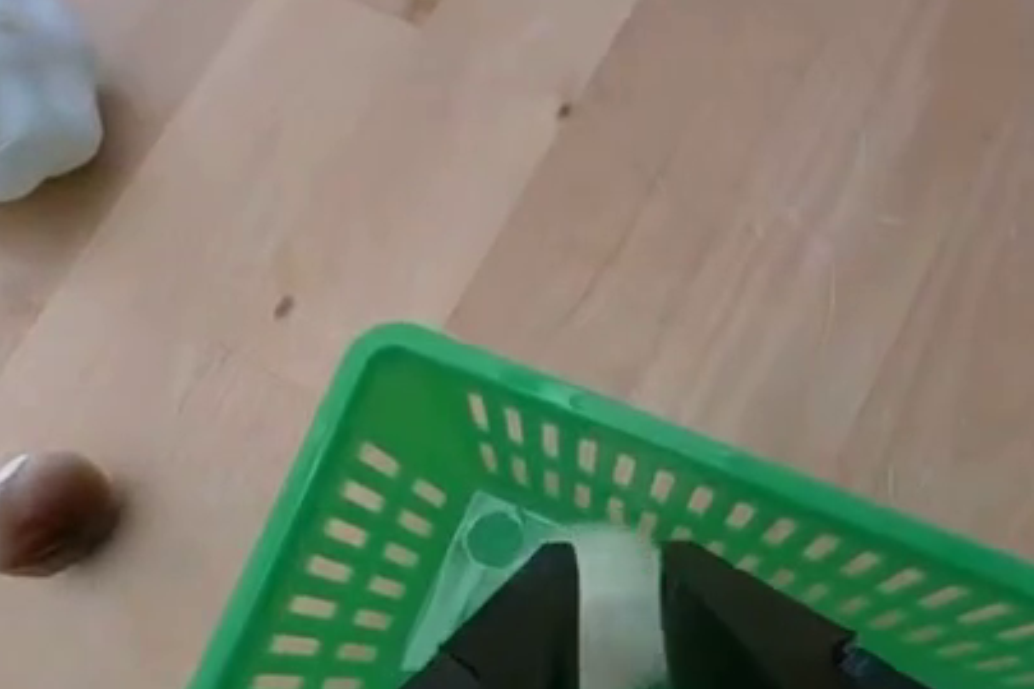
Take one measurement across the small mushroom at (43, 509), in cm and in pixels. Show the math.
Actual size ≈ 2.6 cm
Edges: (36, 455), (52, 571)
Apparent size = √((52 - 36)² + (571 - 455)²) = 117 px
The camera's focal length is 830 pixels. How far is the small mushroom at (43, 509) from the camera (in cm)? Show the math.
Distance = focal length × actual size / apparent size = 830 × 2.6 / 117 = 18.4 cm
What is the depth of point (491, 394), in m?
0.14
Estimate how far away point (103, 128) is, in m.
0.22
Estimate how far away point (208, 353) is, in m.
0.20
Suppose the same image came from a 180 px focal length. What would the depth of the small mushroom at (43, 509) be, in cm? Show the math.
Distance = focal length × actual size / apparent size = 180 × 2.6 / 117 = 4.0 cm
